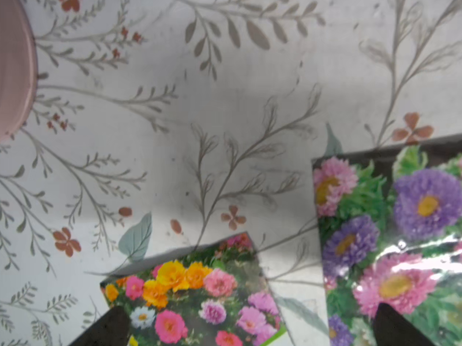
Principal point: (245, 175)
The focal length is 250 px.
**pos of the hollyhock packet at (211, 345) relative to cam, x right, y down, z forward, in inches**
[-0.8, 3.6, 5.7]

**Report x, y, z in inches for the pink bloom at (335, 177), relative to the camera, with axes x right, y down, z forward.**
[1.6, 0.0, 4.4]

